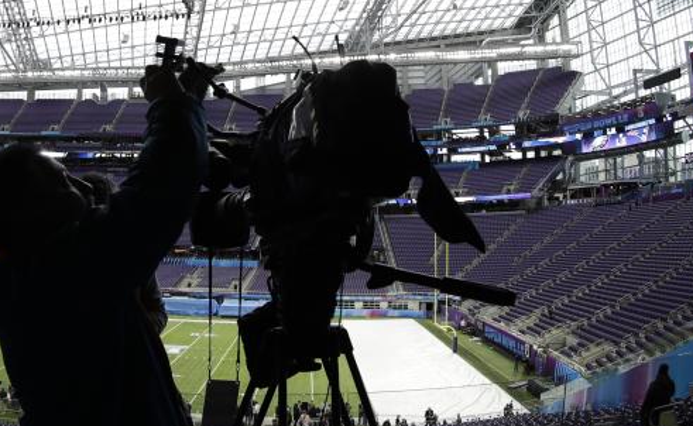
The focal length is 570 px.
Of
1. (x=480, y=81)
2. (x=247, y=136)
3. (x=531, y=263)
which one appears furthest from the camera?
(x=480, y=81)

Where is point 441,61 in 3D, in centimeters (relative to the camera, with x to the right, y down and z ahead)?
(493, -844, 3383)

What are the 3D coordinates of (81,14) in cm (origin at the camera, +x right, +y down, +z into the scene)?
(-1416, -1062, 2869)

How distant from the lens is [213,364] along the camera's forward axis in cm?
1786

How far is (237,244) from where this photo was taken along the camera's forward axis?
1.72 meters

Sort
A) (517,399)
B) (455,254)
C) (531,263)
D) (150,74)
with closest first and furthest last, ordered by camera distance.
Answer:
(150,74) → (517,399) → (531,263) → (455,254)

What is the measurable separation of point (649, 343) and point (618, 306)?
3564 mm

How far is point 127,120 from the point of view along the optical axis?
41093 mm

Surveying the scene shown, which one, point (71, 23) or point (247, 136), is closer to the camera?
point (247, 136)

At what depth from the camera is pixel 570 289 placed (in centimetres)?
2265

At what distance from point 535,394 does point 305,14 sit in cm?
2345

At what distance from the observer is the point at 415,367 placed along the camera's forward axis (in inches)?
737

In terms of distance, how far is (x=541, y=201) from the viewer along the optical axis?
3509 centimetres

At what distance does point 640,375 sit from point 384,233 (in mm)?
22356

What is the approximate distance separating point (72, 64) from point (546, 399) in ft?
107

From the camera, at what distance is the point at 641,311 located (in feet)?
59.3

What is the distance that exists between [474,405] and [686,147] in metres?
23.8

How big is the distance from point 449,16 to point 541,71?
923 centimetres

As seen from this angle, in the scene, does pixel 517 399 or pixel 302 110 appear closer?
pixel 302 110

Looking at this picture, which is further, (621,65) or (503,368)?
(621,65)

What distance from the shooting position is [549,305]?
22177 millimetres

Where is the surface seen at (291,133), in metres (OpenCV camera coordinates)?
(-0.15, -0.20, 1.43)

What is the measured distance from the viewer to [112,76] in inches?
1268
